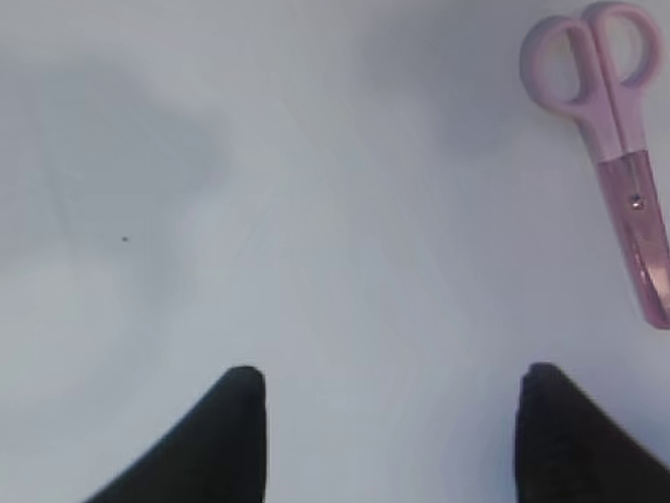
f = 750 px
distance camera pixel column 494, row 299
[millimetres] 276 millimetres
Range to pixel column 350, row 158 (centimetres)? 26.3 centimetres
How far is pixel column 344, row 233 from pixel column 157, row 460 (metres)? 0.179 metres
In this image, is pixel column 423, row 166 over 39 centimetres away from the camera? No
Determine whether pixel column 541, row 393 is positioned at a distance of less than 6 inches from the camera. Yes
